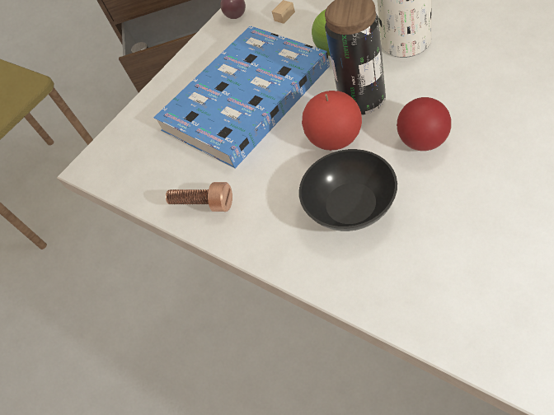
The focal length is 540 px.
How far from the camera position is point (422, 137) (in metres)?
0.64

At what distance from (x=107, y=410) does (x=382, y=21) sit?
134.4cm

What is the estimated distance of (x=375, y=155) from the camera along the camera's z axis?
2.144 feet

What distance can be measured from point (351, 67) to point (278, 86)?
0.455 ft

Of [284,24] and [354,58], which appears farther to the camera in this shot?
[284,24]

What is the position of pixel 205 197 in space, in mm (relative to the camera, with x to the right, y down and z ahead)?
(-90, -13, 693)

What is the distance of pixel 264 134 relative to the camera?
0.76 metres

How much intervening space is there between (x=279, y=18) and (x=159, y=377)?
3.715 ft

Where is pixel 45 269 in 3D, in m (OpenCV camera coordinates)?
(-0.812, 0.219, 1.943)

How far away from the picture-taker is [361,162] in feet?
2.20

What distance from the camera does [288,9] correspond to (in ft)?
2.96

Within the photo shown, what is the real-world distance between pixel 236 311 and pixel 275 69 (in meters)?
1.02

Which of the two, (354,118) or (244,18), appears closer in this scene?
(354,118)

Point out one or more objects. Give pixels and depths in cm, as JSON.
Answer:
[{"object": "jar", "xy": [356, 52], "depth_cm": 65.3}, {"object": "ball", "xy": [424, 123], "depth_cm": 63.7}, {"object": "bowl", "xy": [348, 189], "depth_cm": 67.5}, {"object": "bolt", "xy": [212, 197], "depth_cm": 67.9}]

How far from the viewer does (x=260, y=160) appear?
74.2 cm

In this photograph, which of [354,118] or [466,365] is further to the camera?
[354,118]

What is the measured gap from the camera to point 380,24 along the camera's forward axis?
77.5 centimetres

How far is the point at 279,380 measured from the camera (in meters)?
1.51
